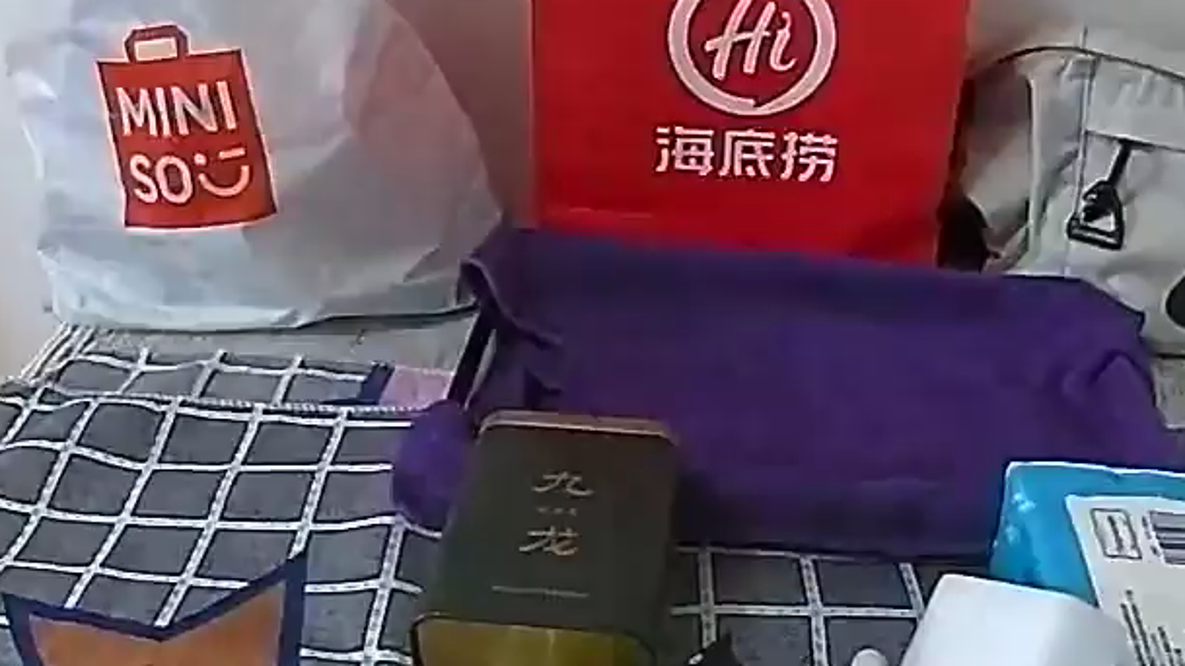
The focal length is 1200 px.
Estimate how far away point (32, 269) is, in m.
0.788
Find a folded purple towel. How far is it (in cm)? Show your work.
Pixel: (818, 376)
Opposite edges: (454, 377), (1168, 429)
Apparent size = √((1168 − 454)² + (429 − 377)²) = 716 px
True size ≈ 34.4 cm
Depth = focal length × true size ÷ apparent size = 1200 × 34.4 ÷ 716 = 57.7 cm
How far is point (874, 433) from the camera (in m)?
0.564
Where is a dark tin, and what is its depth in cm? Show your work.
Pixel: (549, 571)
Opposite edges: (428, 576), (669, 591)
Apparent size = √((669 − 428)² + (591 − 576)²) = 241 px
True size ≈ 7.9 cm
Depth = focal length × true size ÷ apparent size = 1200 × 7.9 ÷ 241 = 39.3 cm
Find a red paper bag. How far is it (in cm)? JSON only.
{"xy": [754, 28], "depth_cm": 57.7}
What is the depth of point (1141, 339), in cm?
58.7
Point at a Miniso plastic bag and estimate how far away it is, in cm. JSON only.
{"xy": [216, 43], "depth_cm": 49.7}
